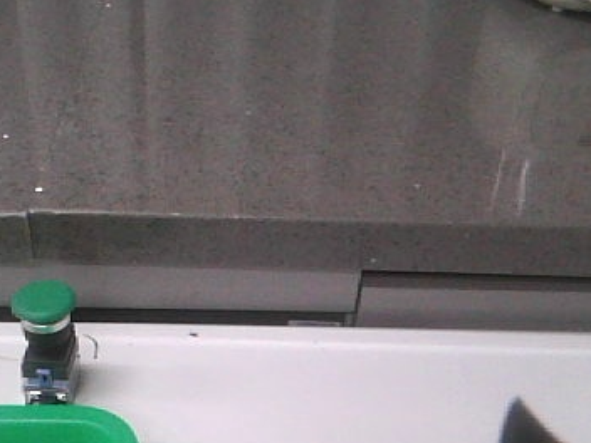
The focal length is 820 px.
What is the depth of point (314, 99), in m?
0.697
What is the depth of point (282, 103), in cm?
69.2
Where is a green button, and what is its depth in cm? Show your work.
Pixel: (44, 301)
Edge pixels: (12, 302), (74, 302)
Span in pixels = 74 − 12 = 62 px
Physical span ≈ 3.6 cm
Depth = focal length × physical span / span in pixels = 820 × 3.6 / 62 = 47.6 cm
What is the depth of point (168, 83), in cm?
71.9
